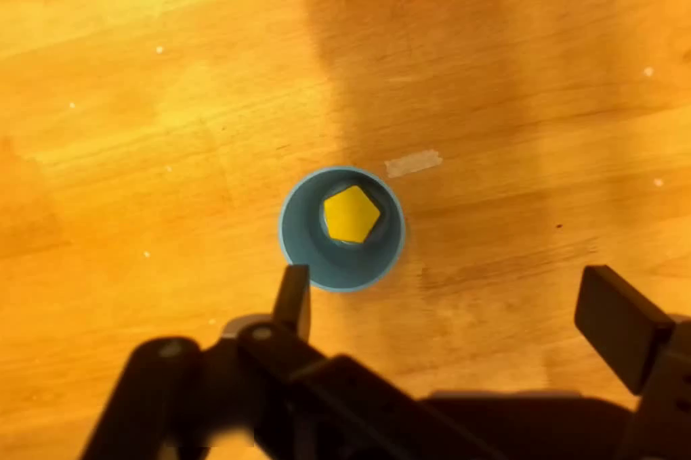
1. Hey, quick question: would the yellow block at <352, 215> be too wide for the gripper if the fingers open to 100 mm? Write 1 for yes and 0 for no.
0
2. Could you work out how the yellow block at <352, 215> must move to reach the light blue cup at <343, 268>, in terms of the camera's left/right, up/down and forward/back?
6 mm to the left, then 39 mm down, then 23 mm back
